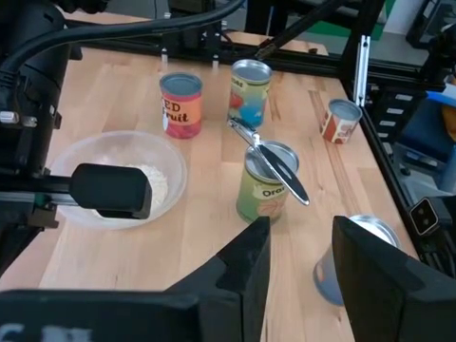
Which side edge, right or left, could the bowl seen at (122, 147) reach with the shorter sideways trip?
left
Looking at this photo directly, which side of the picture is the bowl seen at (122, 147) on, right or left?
left
